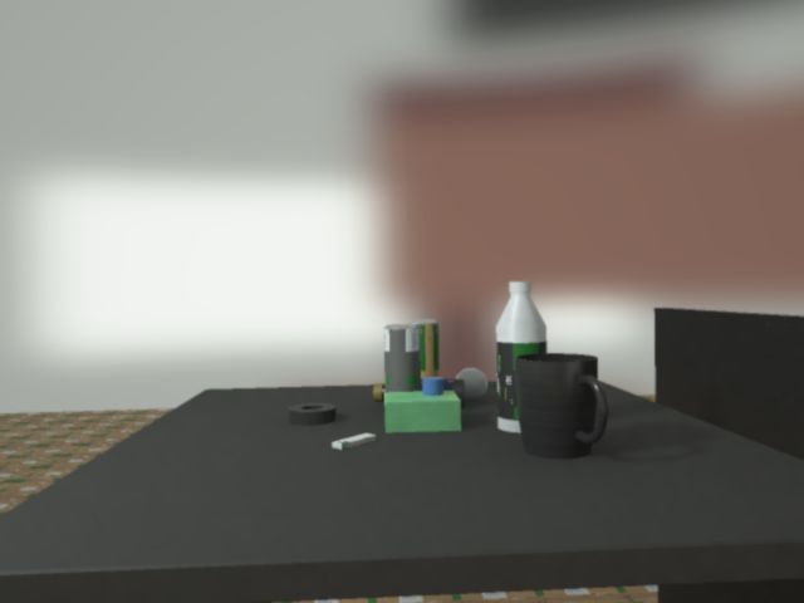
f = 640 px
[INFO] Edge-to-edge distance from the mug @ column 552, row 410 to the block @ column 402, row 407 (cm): 11
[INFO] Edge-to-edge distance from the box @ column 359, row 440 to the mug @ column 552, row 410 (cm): 18
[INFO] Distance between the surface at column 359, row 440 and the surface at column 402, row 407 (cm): 9
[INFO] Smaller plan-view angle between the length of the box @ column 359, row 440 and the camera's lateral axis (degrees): 49
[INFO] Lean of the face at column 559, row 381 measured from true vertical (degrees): 1
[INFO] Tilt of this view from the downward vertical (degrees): 89
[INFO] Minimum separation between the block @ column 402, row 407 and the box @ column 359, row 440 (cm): 4
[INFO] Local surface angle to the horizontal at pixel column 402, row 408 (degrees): 88
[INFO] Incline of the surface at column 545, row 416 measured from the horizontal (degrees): 85
